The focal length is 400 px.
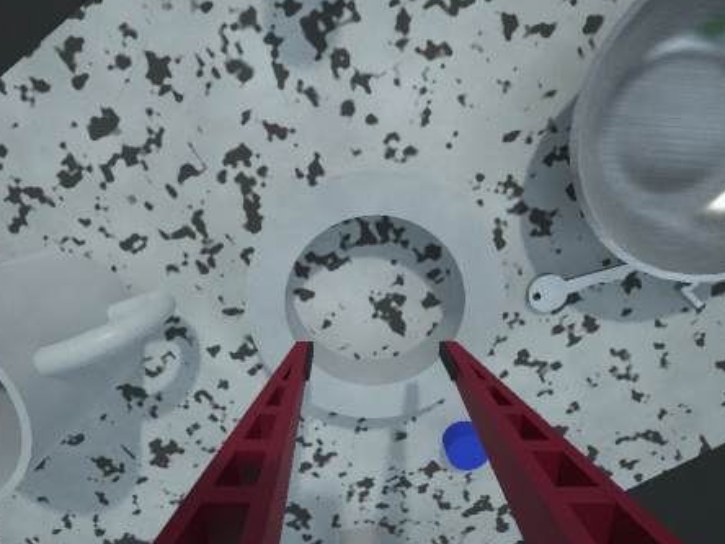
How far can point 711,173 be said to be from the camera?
18.3cm

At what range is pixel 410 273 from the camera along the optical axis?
0.19 m

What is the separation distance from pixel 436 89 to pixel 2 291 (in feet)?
0.60

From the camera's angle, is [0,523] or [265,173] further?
[0,523]

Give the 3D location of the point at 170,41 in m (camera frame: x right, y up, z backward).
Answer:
(-0.079, 0.095, -0.162)

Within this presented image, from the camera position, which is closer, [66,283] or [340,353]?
[66,283]

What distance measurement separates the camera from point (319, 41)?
6.50 inches

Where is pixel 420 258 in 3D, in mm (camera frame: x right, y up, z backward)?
(27, 6, -191)

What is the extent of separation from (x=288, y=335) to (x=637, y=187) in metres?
0.17

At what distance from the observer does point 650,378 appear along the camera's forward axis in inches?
8.38

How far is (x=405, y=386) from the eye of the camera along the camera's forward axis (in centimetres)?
18.1

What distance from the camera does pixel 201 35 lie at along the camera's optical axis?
16.2 centimetres

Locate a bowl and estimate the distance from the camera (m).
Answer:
(676,126), 0.177 m

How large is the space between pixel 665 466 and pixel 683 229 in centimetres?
13.4

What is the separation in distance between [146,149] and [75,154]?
31 mm

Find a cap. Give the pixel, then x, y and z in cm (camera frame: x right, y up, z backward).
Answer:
(464, 446), at (5.1, -8.8, -20.6)

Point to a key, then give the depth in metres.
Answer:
(560, 288), 0.194 metres

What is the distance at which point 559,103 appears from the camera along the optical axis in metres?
0.18

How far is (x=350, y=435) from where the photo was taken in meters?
0.21
